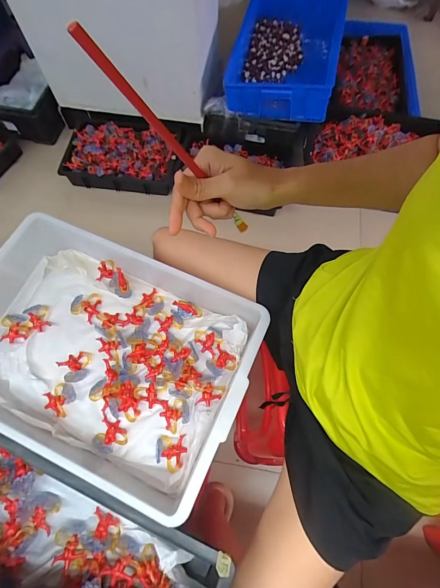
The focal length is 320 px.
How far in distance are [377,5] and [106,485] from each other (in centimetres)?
258.2

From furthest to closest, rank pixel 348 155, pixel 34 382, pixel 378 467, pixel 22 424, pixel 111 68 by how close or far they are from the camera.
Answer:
pixel 348 155 > pixel 34 382 > pixel 22 424 > pixel 378 467 > pixel 111 68

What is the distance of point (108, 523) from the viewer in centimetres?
48.4

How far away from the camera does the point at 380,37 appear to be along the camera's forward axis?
60.58 inches

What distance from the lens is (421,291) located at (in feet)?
0.781

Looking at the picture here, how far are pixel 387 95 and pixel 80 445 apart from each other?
1.824 meters

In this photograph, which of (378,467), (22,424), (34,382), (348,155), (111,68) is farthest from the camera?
(348,155)

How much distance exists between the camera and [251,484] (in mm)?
947

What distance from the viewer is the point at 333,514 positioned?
16.79 inches

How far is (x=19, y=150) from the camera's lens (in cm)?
165.0

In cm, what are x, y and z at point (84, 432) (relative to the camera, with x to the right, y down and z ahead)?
(-23.7, 24.3, 55.3)

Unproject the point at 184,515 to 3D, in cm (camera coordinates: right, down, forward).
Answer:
(-4.7, 29.6, 42.3)

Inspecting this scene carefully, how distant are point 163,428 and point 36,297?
1.228 ft

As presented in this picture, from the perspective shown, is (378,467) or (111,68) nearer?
(111,68)

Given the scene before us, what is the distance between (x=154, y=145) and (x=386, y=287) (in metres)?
1.336

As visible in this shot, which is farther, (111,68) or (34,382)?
(34,382)

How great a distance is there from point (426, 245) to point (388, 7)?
7.995 feet

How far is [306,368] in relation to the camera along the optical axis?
0.425 metres

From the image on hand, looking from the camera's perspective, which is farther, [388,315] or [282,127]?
[282,127]

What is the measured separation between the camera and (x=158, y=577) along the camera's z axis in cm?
46.4

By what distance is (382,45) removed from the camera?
153.7cm

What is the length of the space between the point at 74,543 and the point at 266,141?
1436 millimetres

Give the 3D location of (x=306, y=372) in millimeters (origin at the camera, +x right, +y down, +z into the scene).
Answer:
(117, 105, 425)
